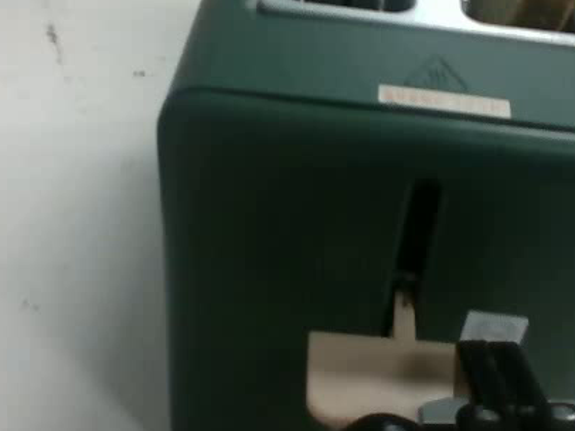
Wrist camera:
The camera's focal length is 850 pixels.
Q1. How far away from the viewer does pixel (x=177, y=149) sit (centimetres)? Tell me briefly.
A1. Roughly 19.4 cm.

Q2. Assess if the beige lever at (x=376, y=379) is at a larger distance from the camera than pixel (x=68, y=196). Write 1 for yes and 0 for no.
A2. 0

Q3. What's the depth of pixel (x=279, y=109) in this frame (centimetres)? Answer in a sentence.
A3. The depth is 18.9 cm.

Q4. Check the photo: how much farther is pixel (x=23, y=148) than pixel (x=397, y=115) (centimetres)? Tell me briefly.
A4. Close to 22.1 cm.

